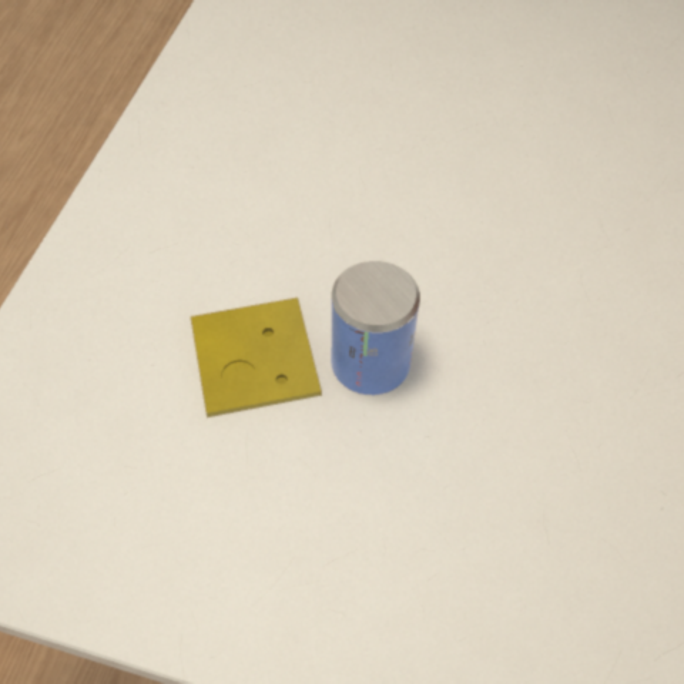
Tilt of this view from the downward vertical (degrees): 34 degrees
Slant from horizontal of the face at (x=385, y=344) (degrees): 90 degrees
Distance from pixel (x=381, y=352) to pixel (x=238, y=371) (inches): 6 inches
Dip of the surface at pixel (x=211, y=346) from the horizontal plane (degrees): 0 degrees
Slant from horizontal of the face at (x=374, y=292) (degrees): 0 degrees
